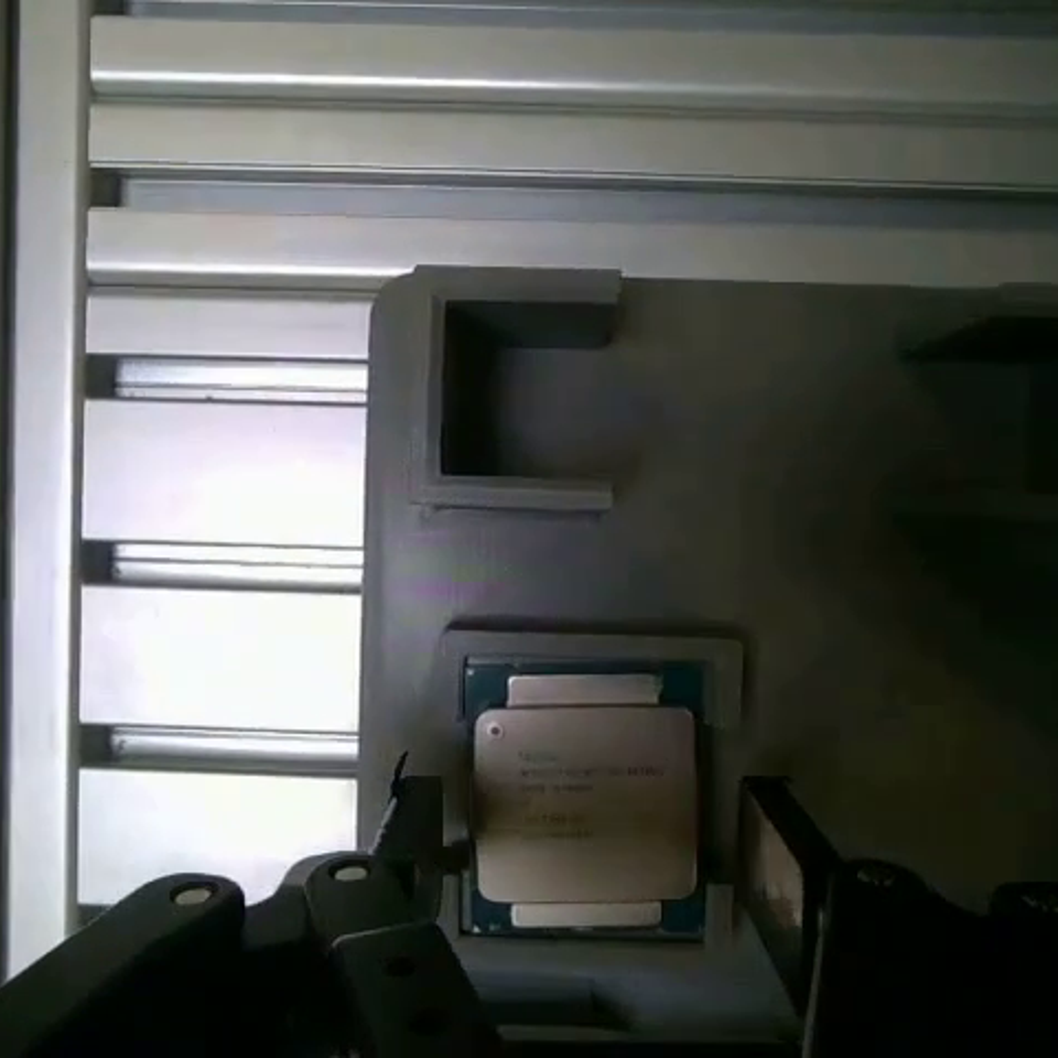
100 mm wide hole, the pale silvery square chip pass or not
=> yes
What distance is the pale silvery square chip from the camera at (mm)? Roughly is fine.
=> 163
